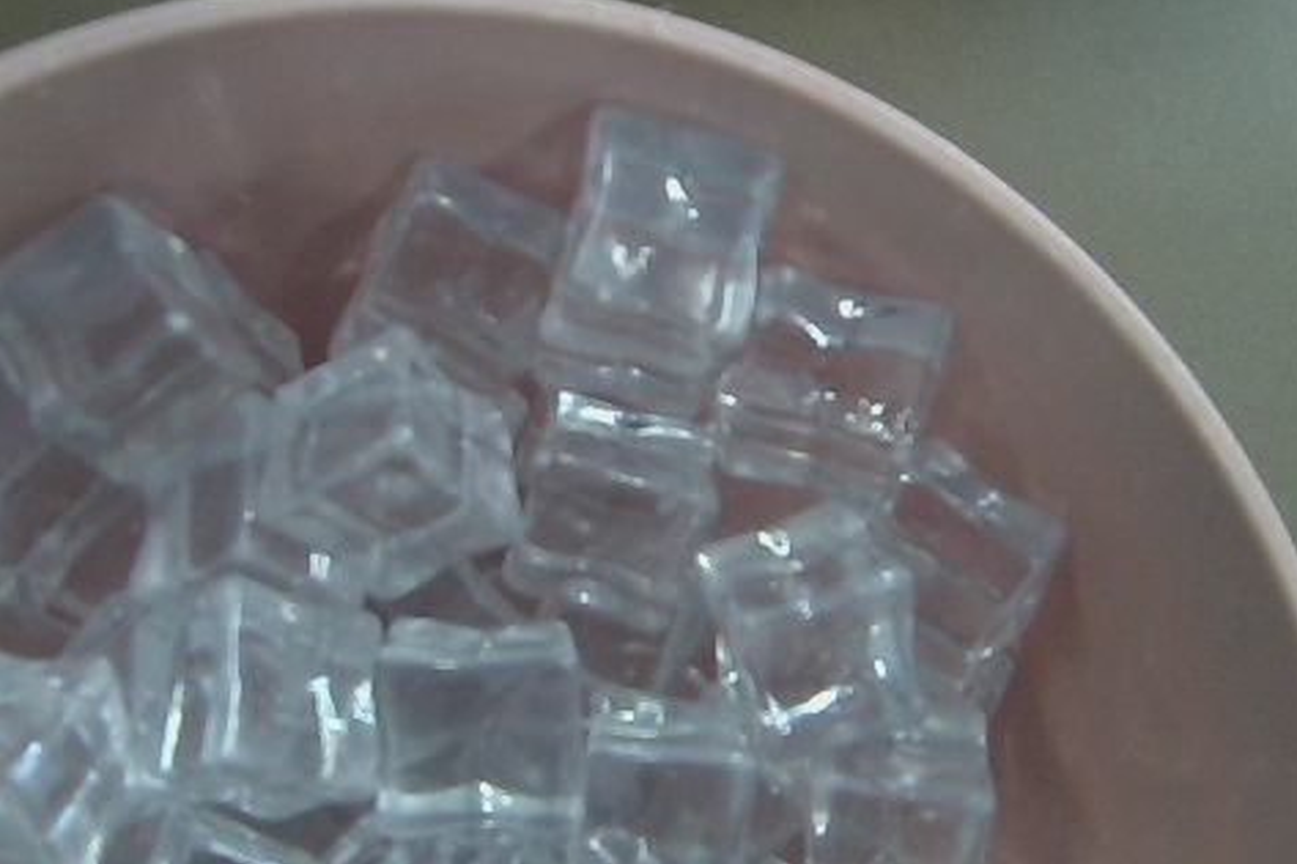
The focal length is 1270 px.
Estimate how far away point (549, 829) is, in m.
0.150
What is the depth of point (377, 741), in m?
0.149
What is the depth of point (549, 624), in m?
0.155
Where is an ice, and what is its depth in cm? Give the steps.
Location: (653, 281)
Opposite edges: (623, 403), (695, 129)
Size in the image = √((695 − 623)² + (403 − 129)²) = 283 px
True size ≈ 3.4 cm
Distance = focal length × true size ÷ size in the image = 1270 × 3.4 ÷ 283 = 15.3 cm
